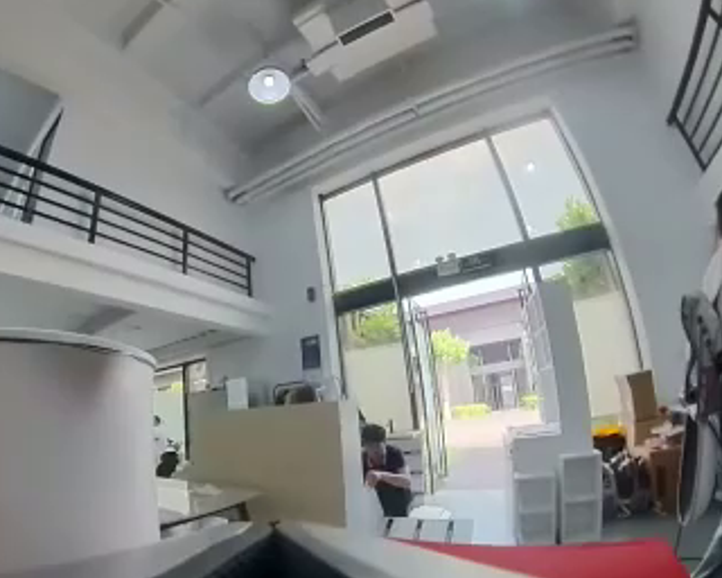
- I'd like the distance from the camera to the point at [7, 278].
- 74.1 in from the camera.
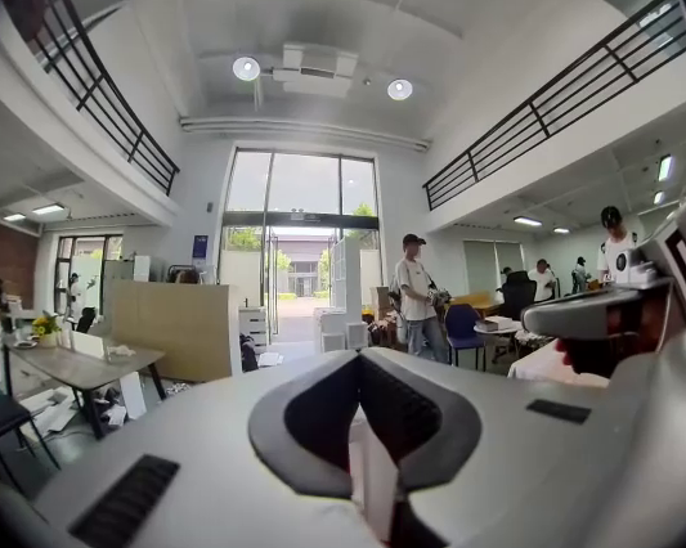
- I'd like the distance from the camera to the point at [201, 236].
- 123.9 in from the camera.
